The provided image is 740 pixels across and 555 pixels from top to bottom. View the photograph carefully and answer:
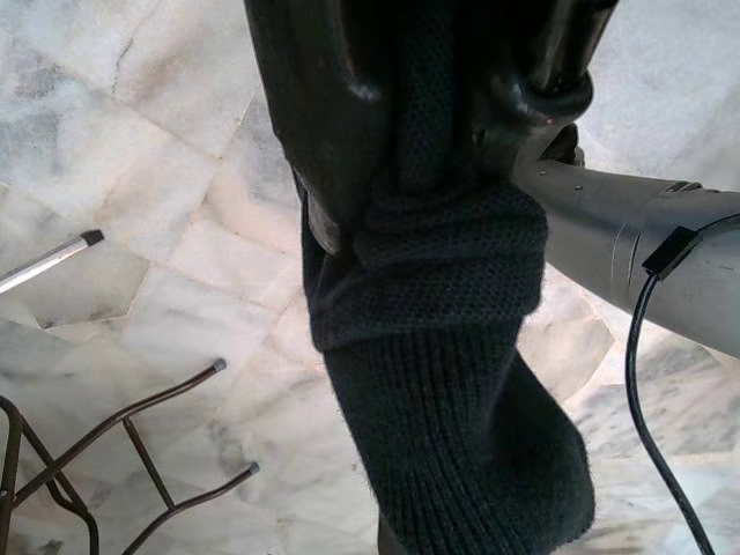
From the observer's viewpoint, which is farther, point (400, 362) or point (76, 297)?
point (76, 297)

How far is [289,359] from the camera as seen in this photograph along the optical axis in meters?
1.078

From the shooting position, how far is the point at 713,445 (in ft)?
4.137

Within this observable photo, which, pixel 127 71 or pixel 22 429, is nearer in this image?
pixel 127 71

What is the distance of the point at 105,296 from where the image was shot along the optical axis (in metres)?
0.953

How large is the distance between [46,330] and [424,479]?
1172 mm

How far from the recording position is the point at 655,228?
0.260m

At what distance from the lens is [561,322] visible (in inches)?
37.48

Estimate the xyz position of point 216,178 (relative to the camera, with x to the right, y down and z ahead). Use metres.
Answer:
(-0.277, -0.199, 0.825)

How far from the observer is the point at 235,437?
123.5cm

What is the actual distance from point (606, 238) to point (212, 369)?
3.103 feet

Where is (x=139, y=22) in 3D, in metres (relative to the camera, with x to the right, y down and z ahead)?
(-0.352, -0.406, 0.691)

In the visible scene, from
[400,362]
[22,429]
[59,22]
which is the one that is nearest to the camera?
[400,362]

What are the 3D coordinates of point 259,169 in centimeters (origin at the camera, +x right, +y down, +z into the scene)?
(-19.9, -21.4, 82.0)

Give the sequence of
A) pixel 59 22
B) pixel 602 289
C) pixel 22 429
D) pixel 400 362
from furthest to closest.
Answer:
pixel 22 429 → pixel 59 22 → pixel 602 289 → pixel 400 362

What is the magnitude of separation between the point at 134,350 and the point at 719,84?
1.248 m

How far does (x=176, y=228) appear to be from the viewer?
2.871ft

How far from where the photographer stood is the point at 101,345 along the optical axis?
3.369 ft

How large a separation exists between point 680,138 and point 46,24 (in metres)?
1.050

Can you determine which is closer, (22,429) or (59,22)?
(59,22)

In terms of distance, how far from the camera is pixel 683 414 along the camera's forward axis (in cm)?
118.1

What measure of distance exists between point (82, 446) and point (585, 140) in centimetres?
112.6
